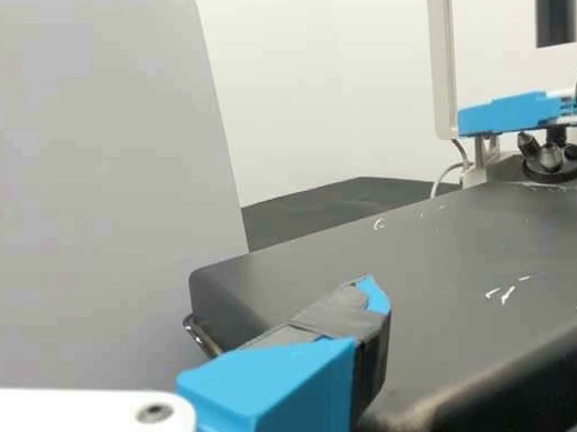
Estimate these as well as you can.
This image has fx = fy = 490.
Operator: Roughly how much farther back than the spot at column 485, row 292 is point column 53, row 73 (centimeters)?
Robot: Point column 53, row 73 sits 9.4 centimetres further back.
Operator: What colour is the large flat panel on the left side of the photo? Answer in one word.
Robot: Grey
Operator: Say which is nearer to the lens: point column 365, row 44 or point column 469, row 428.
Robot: I'd say point column 469, row 428.
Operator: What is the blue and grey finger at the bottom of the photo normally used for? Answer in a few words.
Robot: Gripping and holding objects
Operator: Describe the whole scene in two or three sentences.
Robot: A dark, smooth surface with rounded edges and a few white scuff marks stretches across the view, with a plain grey panel on the left and a pale wall behind. A blue and grey gripper finger with a white part beside it reaches in from the bottom. At the right edge there is another blue piece, along with some dark fittings and a pale cable.
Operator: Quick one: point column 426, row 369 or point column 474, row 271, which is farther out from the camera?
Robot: Point column 474, row 271 is the farther one.
